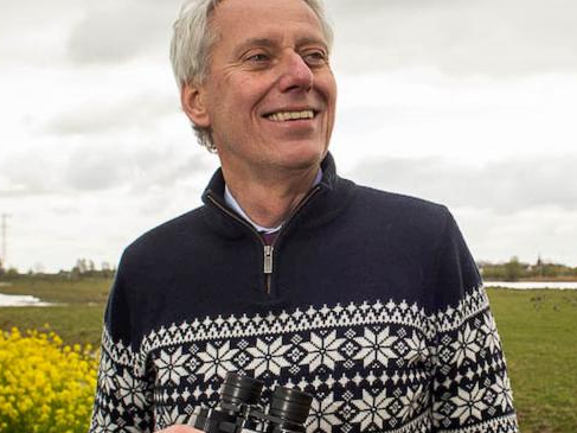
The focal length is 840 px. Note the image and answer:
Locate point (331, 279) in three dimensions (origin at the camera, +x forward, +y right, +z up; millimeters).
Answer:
(2102, 107, -157)

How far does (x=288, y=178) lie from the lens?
88.2 inches

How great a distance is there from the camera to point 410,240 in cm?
212

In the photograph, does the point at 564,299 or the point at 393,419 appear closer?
the point at 393,419

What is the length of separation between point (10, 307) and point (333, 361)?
4846 cm

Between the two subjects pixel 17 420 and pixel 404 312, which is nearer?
pixel 404 312

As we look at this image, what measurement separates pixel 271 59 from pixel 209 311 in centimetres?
67

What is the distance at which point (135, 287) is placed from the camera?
2353 mm

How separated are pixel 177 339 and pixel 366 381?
1.67ft

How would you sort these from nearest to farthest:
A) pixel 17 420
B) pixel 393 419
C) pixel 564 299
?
pixel 393 419 → pixel 17 420 → pixel 564 299

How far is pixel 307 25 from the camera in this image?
2227 mm

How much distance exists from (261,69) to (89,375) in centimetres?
899

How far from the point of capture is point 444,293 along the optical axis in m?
2.09

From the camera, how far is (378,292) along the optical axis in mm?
2048

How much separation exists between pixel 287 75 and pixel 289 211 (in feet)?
1.19

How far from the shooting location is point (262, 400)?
2009mm

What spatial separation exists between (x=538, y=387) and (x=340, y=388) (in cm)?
1361

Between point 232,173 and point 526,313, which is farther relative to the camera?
point 526,313

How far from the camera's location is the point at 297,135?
218 cm

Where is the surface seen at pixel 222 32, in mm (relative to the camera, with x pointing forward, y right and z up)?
(2271, -170, 484)

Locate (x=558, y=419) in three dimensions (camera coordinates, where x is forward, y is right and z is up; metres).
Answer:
(12.14, 4.03, -3.04)

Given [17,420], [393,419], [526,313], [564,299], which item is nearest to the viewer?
[393,419]

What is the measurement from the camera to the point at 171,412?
2193 millimetres
